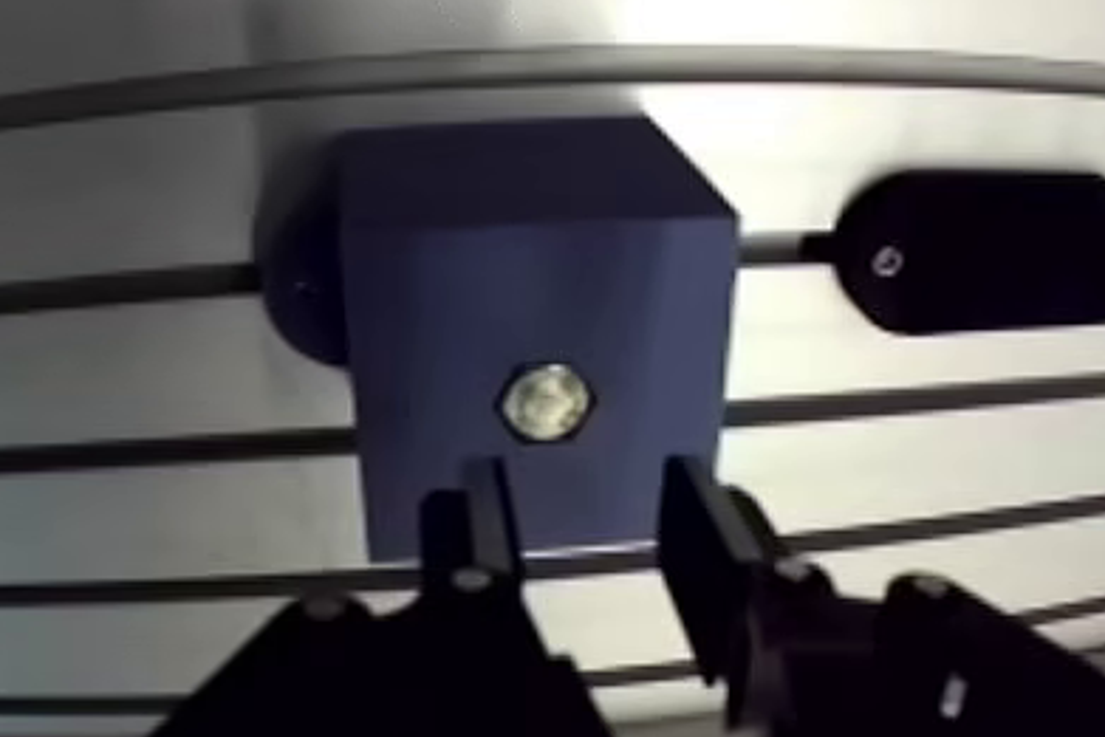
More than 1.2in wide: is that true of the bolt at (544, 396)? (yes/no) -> no
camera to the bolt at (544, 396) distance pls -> 0.208m
